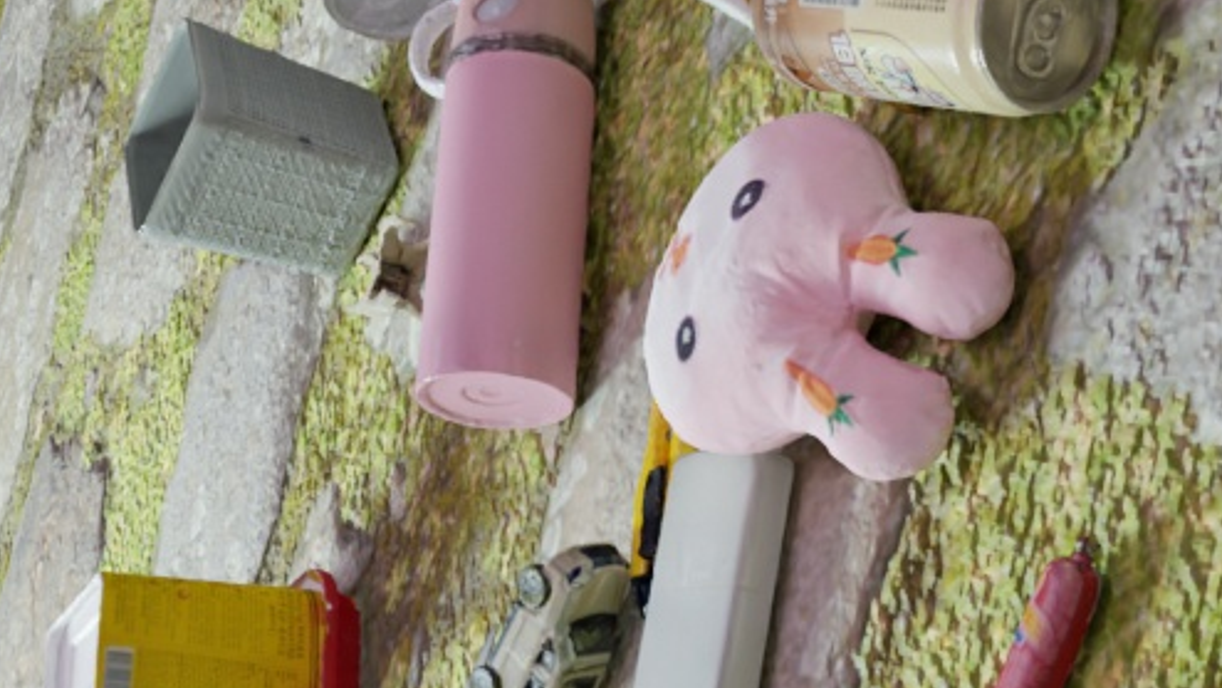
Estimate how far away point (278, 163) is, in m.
1.12
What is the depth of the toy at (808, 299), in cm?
74.3
